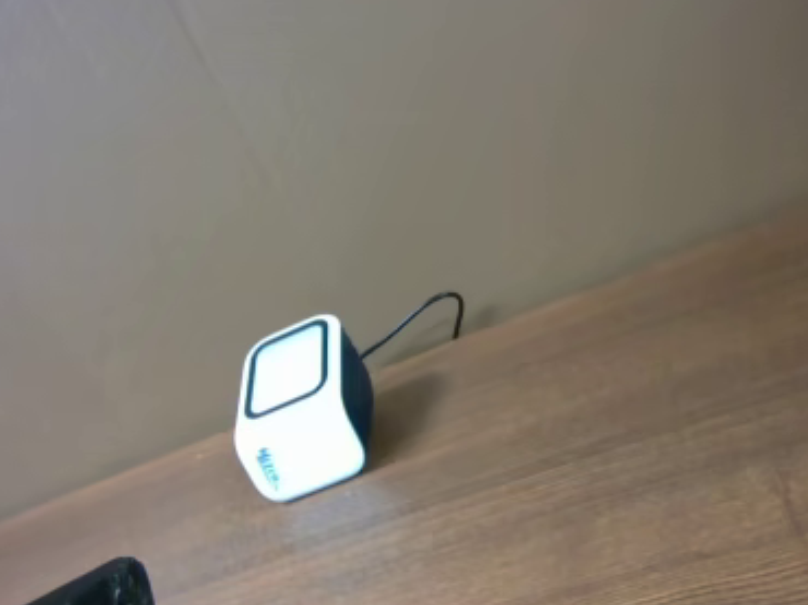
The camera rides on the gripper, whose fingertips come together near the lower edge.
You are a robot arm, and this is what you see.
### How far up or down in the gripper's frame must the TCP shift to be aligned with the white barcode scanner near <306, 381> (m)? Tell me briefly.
Go 0.177 m down.

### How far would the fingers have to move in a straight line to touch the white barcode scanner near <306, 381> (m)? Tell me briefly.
The gap is 0.449 m.

